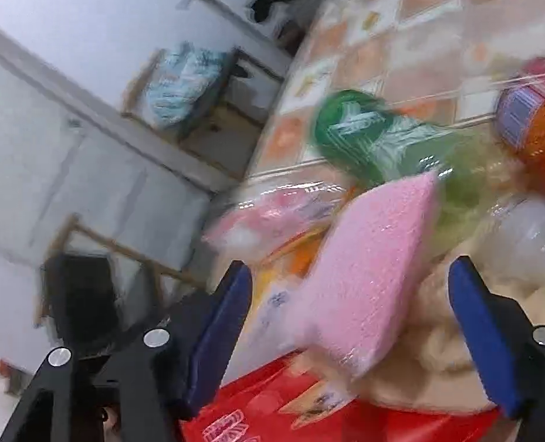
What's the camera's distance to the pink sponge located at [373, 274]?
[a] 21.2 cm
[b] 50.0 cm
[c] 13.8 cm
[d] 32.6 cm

[c]

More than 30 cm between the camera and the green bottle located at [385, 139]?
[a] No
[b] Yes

[a]

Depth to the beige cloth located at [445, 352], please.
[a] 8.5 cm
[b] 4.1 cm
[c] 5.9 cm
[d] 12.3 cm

[d]

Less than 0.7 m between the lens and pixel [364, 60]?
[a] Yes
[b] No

[a]

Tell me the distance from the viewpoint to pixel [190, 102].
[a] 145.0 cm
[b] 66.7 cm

[a]

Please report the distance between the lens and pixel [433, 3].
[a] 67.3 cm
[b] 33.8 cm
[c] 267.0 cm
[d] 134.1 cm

[b]

